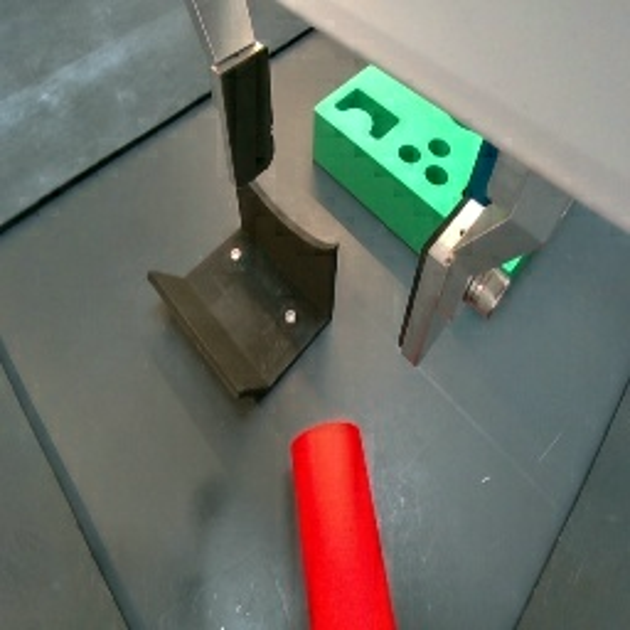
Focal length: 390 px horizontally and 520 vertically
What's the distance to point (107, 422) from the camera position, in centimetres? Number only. 30.4
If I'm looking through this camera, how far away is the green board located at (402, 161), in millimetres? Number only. 365
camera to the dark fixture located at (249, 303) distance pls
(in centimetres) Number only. 34.6
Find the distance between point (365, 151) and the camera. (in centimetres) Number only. 37.2
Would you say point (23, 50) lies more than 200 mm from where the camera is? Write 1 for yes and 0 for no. 1
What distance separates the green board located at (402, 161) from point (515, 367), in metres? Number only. 0.173
